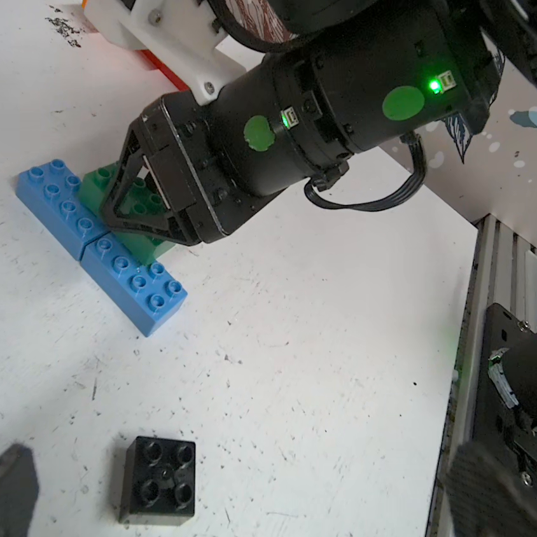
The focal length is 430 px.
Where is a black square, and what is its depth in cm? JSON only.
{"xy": [161, 462], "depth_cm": 21.0}
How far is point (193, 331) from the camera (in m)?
0.29
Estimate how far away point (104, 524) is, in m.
0.20
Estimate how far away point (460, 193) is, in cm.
64.9
